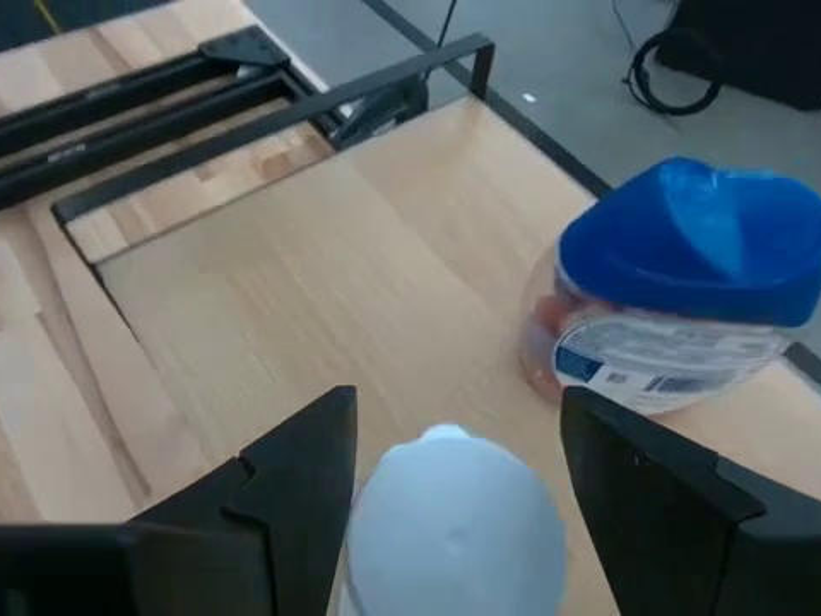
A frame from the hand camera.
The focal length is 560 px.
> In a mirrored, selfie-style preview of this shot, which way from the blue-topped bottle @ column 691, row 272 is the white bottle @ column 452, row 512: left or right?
right
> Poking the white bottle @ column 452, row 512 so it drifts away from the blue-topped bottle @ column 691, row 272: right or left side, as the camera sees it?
right
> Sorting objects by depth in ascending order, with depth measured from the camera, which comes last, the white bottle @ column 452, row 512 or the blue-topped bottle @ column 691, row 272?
the blue-topped bottle
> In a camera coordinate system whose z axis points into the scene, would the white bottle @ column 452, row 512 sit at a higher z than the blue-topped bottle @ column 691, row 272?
no
